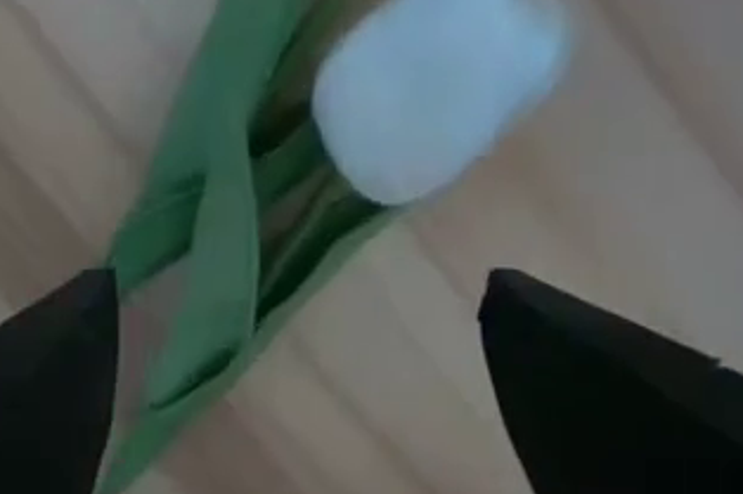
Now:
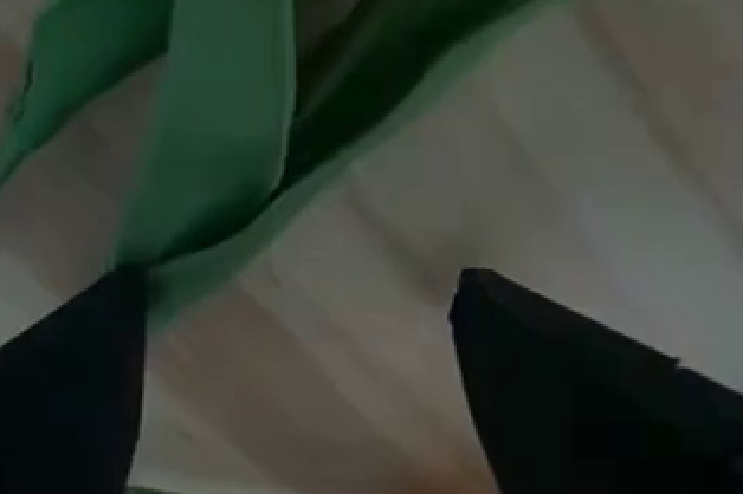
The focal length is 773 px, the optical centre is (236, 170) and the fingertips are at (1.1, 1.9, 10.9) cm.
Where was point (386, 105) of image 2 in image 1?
[306, 273]
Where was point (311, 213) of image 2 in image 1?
[273, 353]
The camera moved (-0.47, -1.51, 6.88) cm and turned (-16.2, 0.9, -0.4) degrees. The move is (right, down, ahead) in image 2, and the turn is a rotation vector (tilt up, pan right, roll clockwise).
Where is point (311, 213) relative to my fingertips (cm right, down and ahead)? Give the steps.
Same point in image 1: (273, 353)
Lens distortion: small
Corrected for the turn = (273, 353) rotated by (16.2, -0.9, 0.4) degrees = (259, 131)
Parallax in y = 131 - 213 = -82 px
Pixels from centre = 131 - 170 = -39 px
Depth = (focal length * move down - pixels from centre * move ahead) / parallax = (773 * (-1.51) - (-39) * 6.88) / (-82) = (-1167.23 - (-268.32)) / (-82) = -898.91 / (-82) = 11.0 cm
Right of the camera = (x - centre x) * depth / focal length = (311 - 236) * 11.0 / 773 = 1.1 cm
Down from the camera = (y - centre y) * depth / focal length = (213 - 170) * 11.0 / 773 = 0.6 cm
From the fingertips = (right, down, depth) - fingertips = (1.1, 0.6, 11.0) - (1.1, 1.9, 10.9) = (0.0, -1.3, 0.1) cm
Between the fingers? maybe
